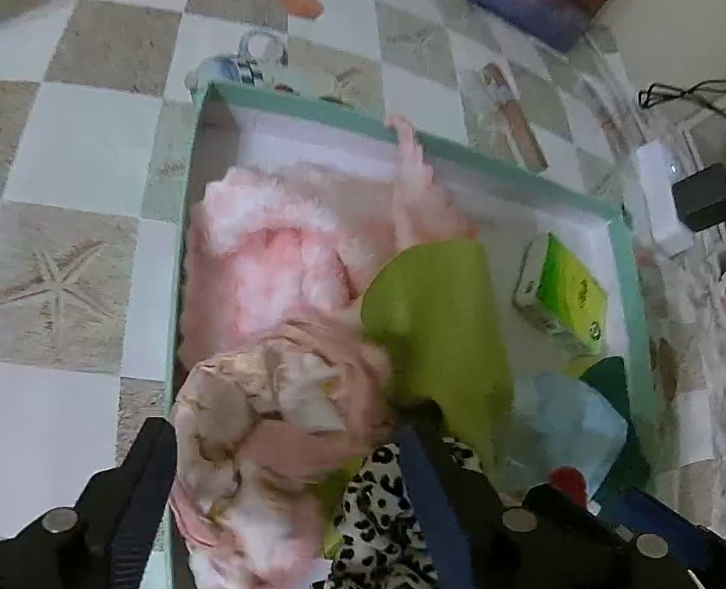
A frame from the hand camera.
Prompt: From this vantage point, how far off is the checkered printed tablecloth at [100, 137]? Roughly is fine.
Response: around 0.18 m

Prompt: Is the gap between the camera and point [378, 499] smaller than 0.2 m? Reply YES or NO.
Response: YES

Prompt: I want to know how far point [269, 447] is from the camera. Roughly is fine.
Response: around 0.14 m

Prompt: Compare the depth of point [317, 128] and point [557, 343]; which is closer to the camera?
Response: point [317, 128]

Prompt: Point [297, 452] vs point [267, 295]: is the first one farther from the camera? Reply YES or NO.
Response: NO

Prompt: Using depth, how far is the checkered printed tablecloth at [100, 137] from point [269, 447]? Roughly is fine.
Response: around 0.15 m

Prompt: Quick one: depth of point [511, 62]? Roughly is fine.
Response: around 0.35 m

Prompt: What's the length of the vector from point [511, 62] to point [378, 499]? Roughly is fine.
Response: around 0.35 m

